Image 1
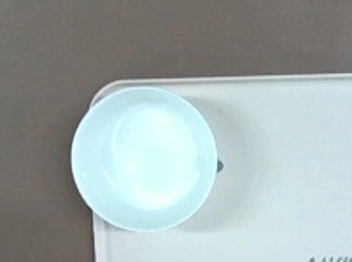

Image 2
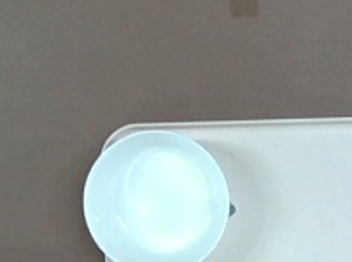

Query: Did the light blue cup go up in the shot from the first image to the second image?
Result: No
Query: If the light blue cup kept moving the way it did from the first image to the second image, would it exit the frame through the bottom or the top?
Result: The bottom
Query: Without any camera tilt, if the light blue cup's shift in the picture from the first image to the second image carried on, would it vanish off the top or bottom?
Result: Bottom
